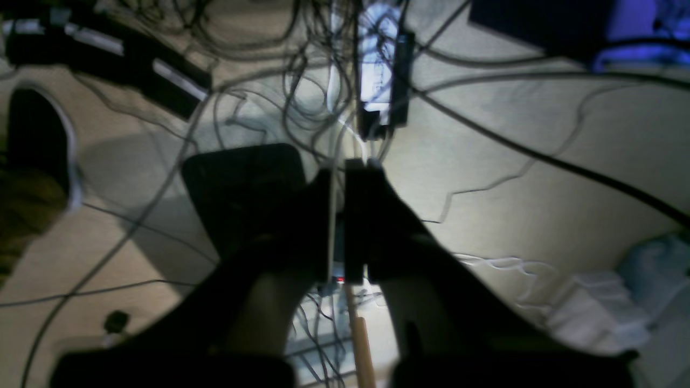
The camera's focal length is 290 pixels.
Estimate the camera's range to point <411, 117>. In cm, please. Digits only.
64.6
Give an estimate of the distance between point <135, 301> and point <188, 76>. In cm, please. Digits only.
68.8
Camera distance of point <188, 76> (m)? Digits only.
0.506
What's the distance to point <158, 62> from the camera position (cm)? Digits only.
48.4
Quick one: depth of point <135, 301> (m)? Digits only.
0.828
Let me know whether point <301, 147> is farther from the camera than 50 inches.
no
